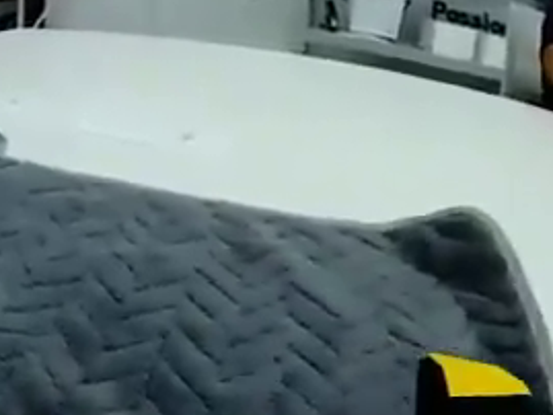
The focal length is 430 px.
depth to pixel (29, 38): 0.79 m
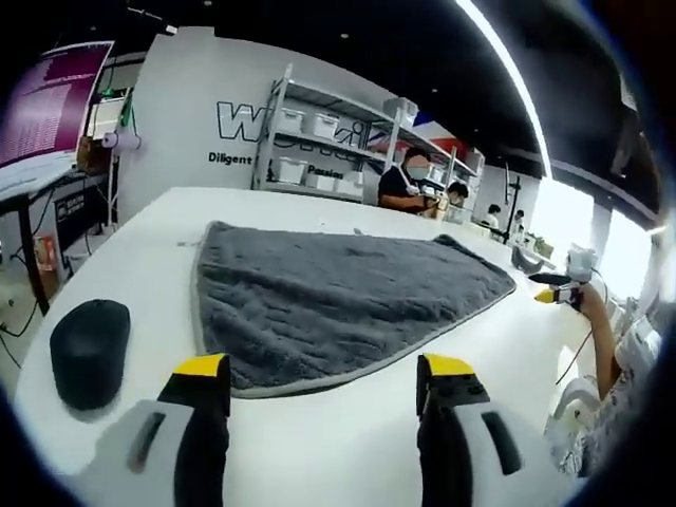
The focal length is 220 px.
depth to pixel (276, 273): 0.25 m
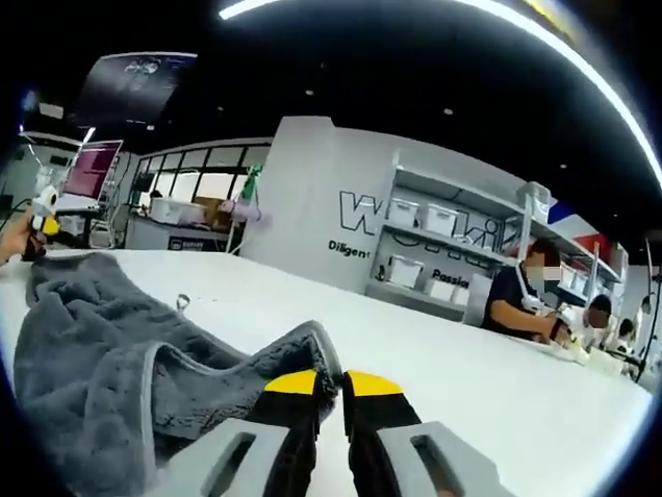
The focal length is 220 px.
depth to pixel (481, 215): 2.28 m
